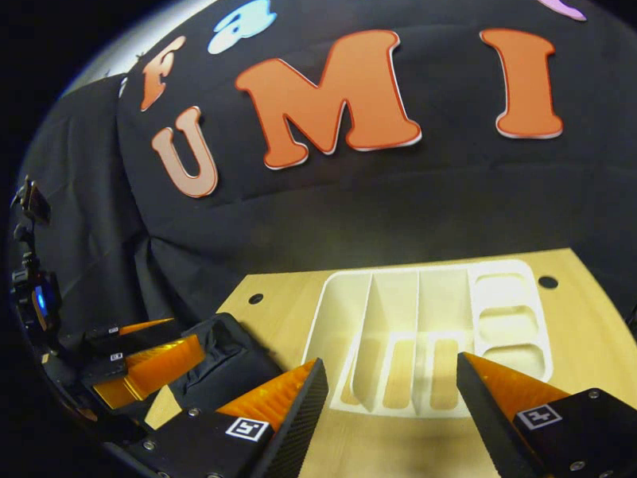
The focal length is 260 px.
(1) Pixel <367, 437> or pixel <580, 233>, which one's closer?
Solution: pixel <367, 437>
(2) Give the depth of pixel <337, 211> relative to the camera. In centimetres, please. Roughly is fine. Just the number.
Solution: 59
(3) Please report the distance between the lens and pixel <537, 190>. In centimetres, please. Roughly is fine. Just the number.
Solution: 37
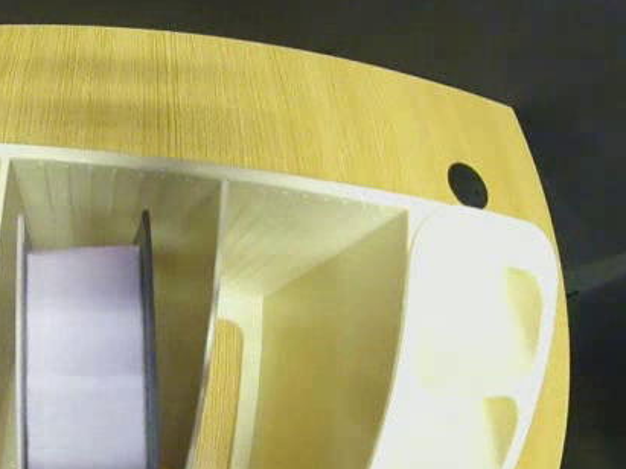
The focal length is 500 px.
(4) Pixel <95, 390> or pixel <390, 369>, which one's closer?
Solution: pixel <95, 390>
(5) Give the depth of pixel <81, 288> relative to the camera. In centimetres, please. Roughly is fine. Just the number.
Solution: 12
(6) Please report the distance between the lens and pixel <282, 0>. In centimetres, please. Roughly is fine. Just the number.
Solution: 37
